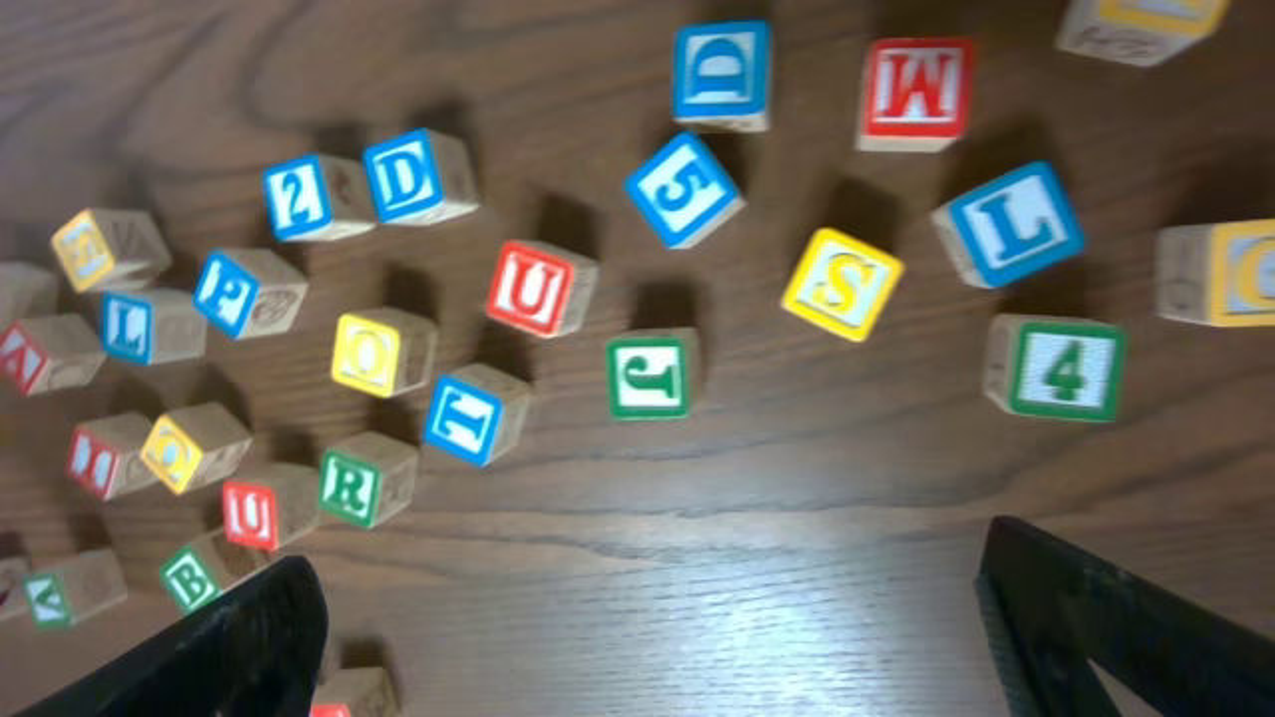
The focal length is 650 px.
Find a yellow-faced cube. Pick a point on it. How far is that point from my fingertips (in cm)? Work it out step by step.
Where the fingertips would meet: at (629, 592), depth: about 9.5 cm
Yellow-faced cube: at (847, 275), depth: about 21.4 cm
Forward = object depth - fingertip depth = 21.4 - 9.5 = 11.9 cm
Right of the fingertips: about 7.2 cm
Down from the fingertips: about -6.1 cm
Straight-line distance = sqrt(forward^2 + right^2 + down^2) = sqrt(11.9^2 + 7.2^2 + (-6.1)^2) = 15.2 cm
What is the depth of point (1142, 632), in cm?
6.5
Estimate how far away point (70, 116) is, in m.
0.333
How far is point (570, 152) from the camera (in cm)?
26.4
